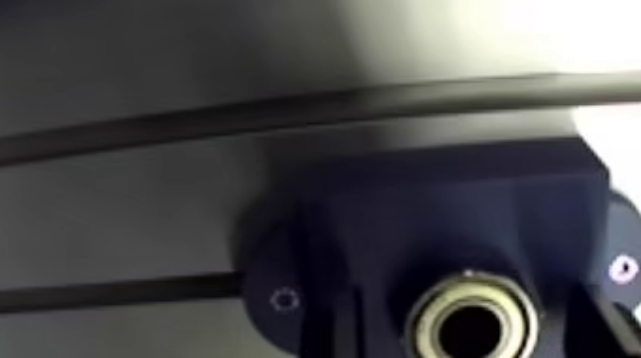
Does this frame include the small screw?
yep
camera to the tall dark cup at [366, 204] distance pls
This image doesn't seem to have a tall dark cup in it.
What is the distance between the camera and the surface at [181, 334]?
21.6 cm
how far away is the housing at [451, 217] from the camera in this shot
17.3 cm
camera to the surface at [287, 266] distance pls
19.4 cm
